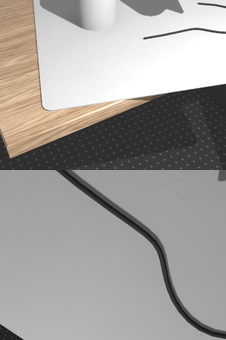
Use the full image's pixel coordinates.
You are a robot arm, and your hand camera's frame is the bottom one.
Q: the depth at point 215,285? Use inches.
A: I'd say 8.1 inches.
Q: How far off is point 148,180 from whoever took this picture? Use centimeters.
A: I'd say 17.4 centimeters.
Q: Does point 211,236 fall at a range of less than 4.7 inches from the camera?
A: No
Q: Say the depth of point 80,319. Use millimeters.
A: Roughly 244 millimeters from the viewpoint.
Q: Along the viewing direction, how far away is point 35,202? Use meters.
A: Roughly 0.195 meters from the viewpoint.
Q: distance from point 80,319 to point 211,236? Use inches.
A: It's about 5.2 inches.
